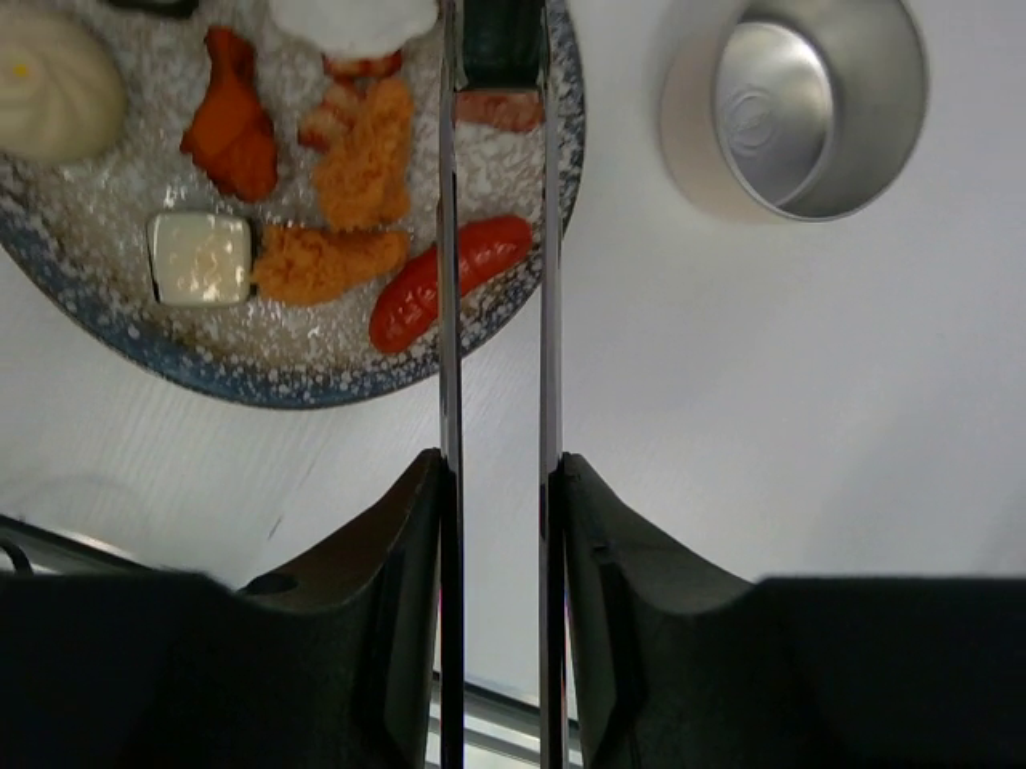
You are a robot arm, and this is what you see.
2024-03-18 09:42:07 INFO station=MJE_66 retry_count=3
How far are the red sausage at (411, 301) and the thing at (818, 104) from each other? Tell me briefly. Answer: Best guess: 10.2 in.
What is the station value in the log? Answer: MJE_66
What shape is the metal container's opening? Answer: Round
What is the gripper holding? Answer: A dark, blackish object
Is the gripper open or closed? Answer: Partly open
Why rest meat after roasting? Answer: Resting lets the juices settle back into the meat so it stays moist.
